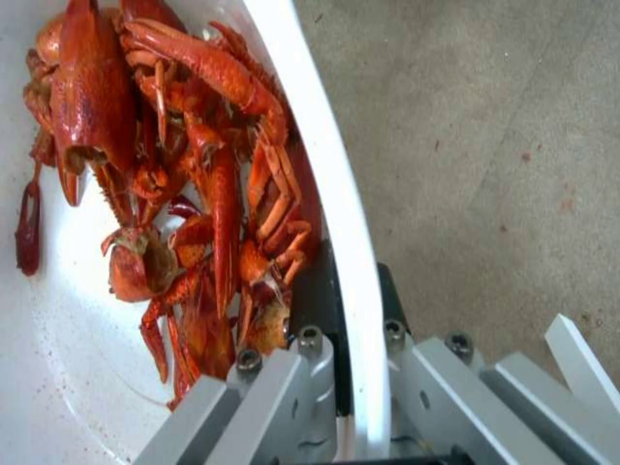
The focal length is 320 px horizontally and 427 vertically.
(1) How much distance separates the camera from the surface at (x=148, y=385)? Give it in cm. A rough figure will do. Answer in a sentence.
Solution: I'd say 17cm.
(2) distance camera the surface at (x=358, y=93)
Give it in cm. A rough figure will do. Answer in a sentence.
Solution: It's 71cm away.
(3) How far is the surface at (x=92, y=309) from me, looking through this camera? Give it in cm. A rough figure will do. Tell me briefly.
Solution: 18cm, roughly.
(4) Range to the surface at (x=237, y=275)? Give it in cm. A rough figure will do. Tell me briefly.
Solution: 14cm.
(5) Along the viewing direction, how far away is the surface at (x=546, y=239)? Give it in cm. A rough figure will do. Tell me briefly.
Solution: Approximately 63cm.
(6) Please determine how far apart the surface at (x=84, y=323) and the surface at (x=237, y=275) are. Give it in cm. A rough figure will do. Answer in a sentence.
Solution: I get 11cm.
(7) Find the real distance, not the image one, between the surface at (x=148, y=385) and the surface at (x=151, y=227). Give it in cm. A rough figure will do. Answer in a sentence.
Solution: My estimate is 7cm.
(8) Along the viewing direction, how far away is the surface at (x=84, y=323)? Give it in cm. A rough figure will do. Answer in a sentence.
Solution: Its depth is about 18cm.
